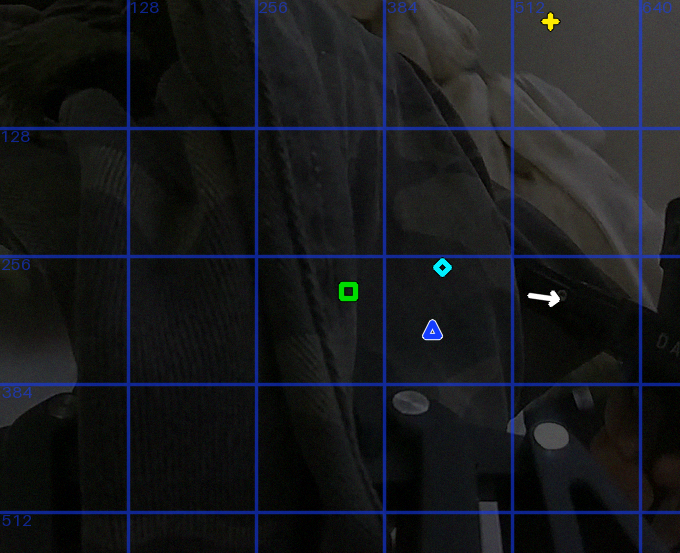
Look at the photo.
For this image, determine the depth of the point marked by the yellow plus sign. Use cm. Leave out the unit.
113.1
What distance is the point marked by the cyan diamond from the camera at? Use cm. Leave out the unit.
16.6
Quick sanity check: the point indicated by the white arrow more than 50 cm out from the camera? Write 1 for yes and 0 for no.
0
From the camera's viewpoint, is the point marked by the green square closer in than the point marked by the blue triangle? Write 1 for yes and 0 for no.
1
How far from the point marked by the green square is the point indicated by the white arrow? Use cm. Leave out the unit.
13.6
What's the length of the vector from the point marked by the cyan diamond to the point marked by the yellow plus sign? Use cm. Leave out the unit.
131.6
